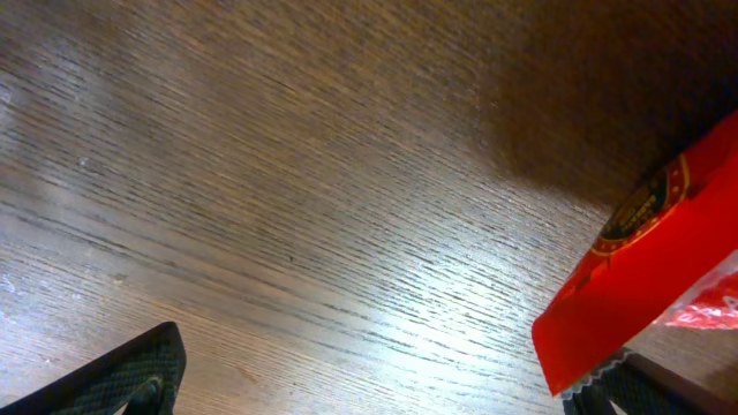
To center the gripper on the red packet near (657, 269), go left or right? right
